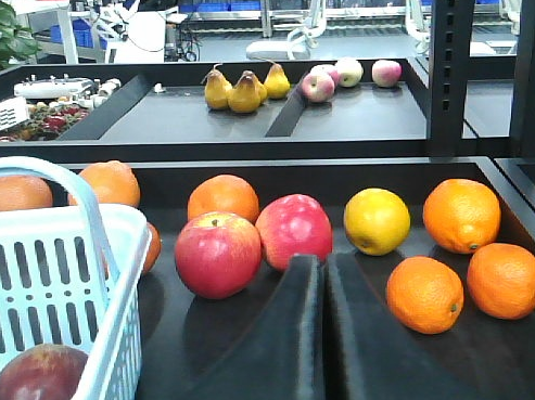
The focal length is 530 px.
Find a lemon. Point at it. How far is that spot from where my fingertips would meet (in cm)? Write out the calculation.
Where the fingertips would meet: pixel (321, 296), depth ≈ 12.0 cm
Lemon: pixel (377, 215), depth ≈ 65.4 cm
Forward = object depth - fingertip depth = 65.4 - 12.0 = 53.4 cm
Right of the fingertips ≈ 6.9 cm
Down from the fingertips ≈ 3.4 cm
Distance = √(forward² + right² + down²) = √(53.4² + 6.9² + 3.4²) = 54.0 cm
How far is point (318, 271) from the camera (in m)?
0.105
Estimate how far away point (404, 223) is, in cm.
66.6
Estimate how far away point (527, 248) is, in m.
0.595
